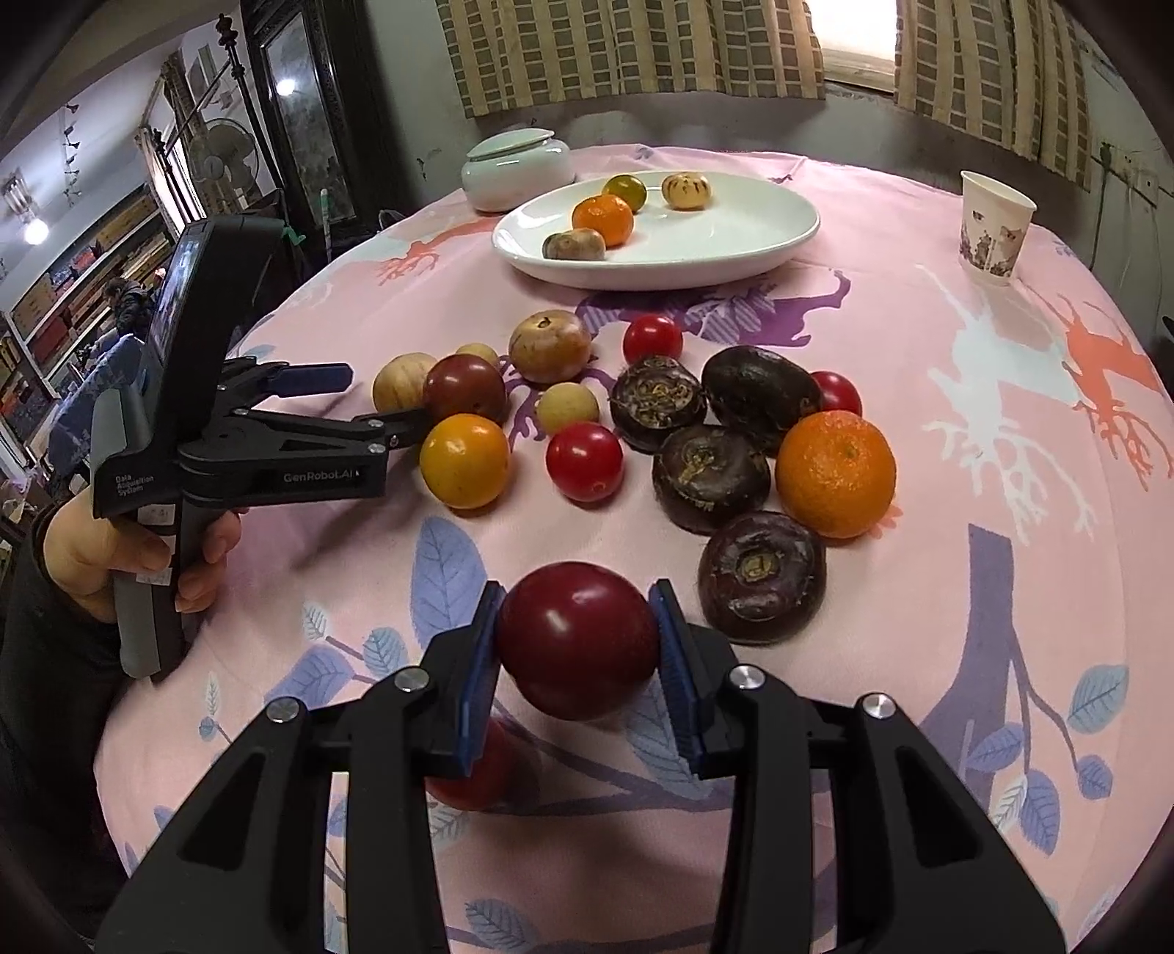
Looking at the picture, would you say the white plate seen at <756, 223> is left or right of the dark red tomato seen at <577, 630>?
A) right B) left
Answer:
A
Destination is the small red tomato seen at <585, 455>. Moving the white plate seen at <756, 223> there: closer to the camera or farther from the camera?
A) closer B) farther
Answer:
A
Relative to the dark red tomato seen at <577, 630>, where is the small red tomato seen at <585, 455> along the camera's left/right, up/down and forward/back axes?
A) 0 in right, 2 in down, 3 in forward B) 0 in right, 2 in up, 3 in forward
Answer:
B
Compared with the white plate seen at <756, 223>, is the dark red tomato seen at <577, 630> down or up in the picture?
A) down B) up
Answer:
A
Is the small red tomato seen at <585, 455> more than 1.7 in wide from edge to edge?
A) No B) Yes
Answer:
A
